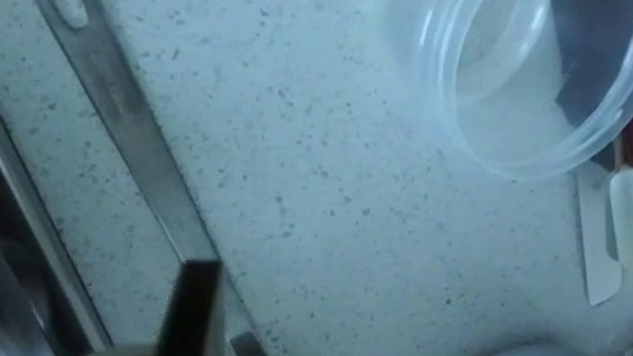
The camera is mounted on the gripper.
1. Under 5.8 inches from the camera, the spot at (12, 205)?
no
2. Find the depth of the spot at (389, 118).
Around 16.2 inches.
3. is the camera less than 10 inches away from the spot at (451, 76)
no
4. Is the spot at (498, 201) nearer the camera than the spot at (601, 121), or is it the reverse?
The spot at (601, 121).
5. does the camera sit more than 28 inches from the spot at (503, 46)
no
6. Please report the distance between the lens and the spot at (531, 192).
It's roughly 18.9 inches from the lens.
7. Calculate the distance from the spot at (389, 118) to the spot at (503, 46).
It comes to 2.6 inches.
